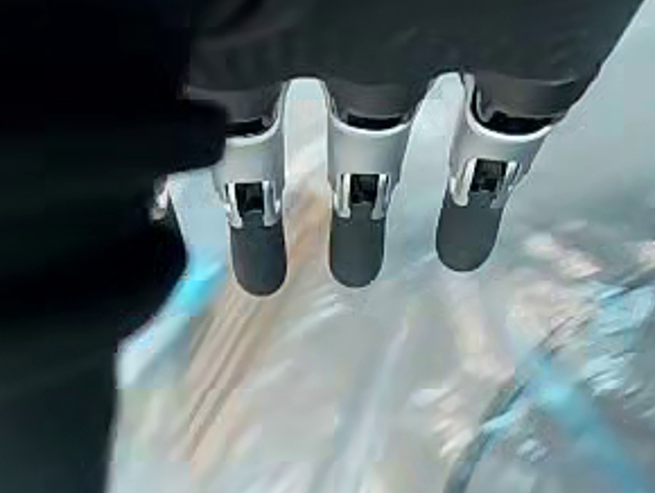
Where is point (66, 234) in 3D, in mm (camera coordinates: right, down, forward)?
(-22, -1, 57)

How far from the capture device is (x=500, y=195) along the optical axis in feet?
0.532

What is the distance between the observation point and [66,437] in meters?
0.064

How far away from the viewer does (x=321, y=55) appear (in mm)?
73

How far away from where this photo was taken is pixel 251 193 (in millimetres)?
154

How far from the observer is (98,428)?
0.067 m

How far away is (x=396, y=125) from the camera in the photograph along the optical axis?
14.0cm

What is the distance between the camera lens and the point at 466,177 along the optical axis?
154mm

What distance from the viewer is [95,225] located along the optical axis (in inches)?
2.32

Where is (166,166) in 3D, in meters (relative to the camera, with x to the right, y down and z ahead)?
(-0.014, -0.007, 0.060)

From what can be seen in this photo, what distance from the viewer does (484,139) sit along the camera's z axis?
0.442 ft
